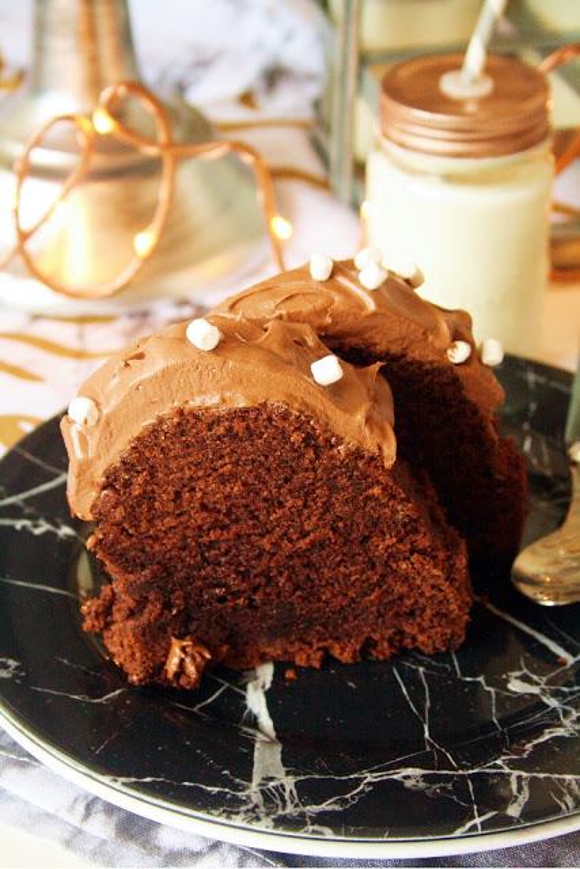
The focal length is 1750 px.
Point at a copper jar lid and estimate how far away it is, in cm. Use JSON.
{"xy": [465, 117], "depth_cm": 66.0}
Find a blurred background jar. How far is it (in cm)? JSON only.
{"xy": [466, 190], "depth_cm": 68.1}
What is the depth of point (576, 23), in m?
0.798
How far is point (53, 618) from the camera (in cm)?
57.1
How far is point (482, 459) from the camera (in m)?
0.593
